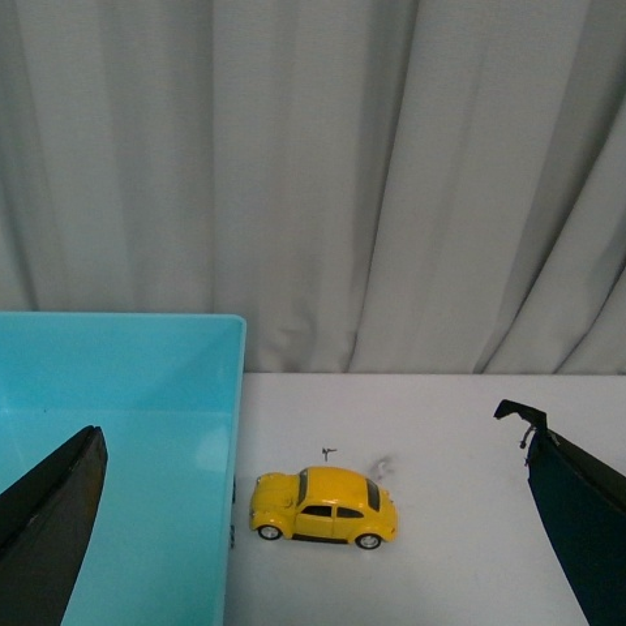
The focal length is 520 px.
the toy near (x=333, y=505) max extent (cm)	10.3
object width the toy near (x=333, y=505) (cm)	5.1
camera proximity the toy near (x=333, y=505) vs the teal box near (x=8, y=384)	toy
